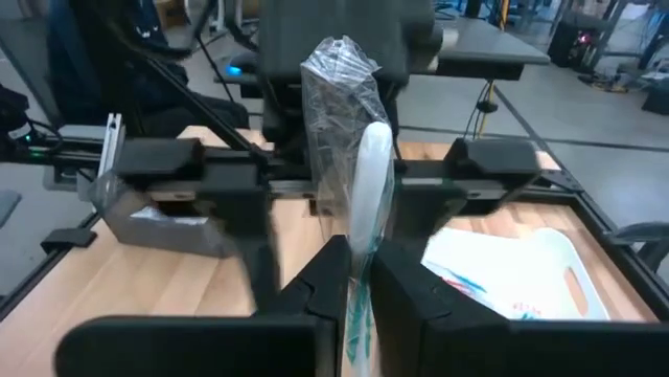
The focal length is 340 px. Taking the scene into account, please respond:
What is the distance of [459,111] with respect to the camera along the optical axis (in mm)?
2802

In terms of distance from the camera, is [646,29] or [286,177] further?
[646,29]

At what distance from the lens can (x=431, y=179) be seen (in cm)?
15.9

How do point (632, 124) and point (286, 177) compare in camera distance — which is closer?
point (286, 177)

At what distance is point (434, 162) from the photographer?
0.171 meters

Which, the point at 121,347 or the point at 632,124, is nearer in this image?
the point at 121,347

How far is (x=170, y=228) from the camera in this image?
415 millimetres

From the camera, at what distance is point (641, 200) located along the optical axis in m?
1.955

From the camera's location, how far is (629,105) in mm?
3086

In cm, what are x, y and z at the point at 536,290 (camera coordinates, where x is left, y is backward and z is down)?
(-23.6, -38.9, 11.5)

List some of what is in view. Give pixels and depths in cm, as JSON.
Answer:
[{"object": "wrapped toothbrush", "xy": [362, 209], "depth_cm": 9.5}]

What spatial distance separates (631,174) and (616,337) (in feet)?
9.429

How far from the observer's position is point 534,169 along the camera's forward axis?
144 millimetres

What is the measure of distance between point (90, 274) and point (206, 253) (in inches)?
5.34

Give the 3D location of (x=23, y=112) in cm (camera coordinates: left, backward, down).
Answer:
(53.8, -58.9, -13.6)

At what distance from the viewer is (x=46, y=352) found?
33.2 cm

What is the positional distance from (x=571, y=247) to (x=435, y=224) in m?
0.295

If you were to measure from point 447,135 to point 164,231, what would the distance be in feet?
7.668
